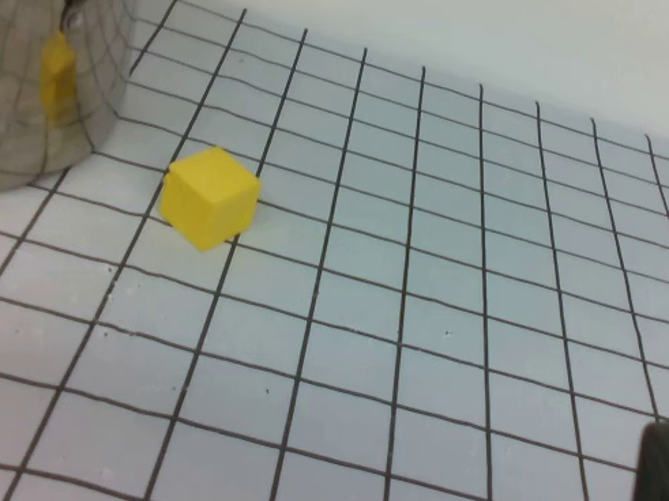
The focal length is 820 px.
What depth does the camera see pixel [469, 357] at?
0.479 m
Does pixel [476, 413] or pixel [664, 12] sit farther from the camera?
pixel [664, 12]
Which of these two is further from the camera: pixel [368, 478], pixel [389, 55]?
pixel [389, 55]
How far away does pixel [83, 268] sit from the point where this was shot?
0.448 m
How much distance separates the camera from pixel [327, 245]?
0.517 m
